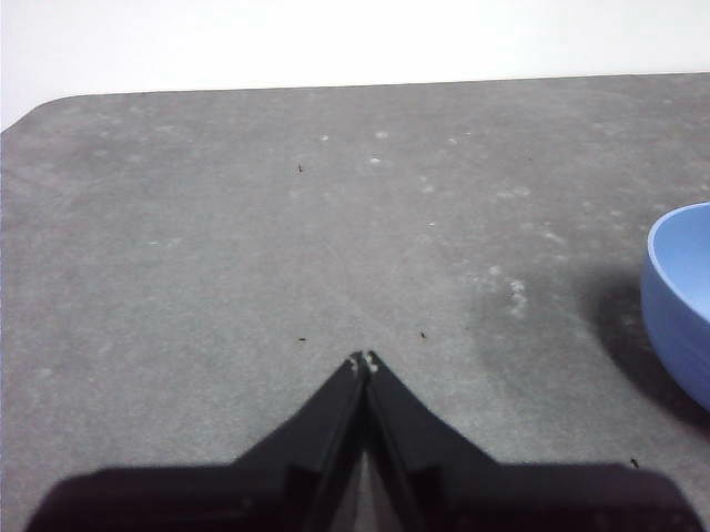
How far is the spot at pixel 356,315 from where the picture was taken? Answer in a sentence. Its depth is about 32.2 cm.
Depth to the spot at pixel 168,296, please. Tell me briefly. About 33.8 cm from the camera.
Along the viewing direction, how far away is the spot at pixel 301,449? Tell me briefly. 8.3 cm, roughly.
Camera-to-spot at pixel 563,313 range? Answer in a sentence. I'd estimate 32.4 cm.
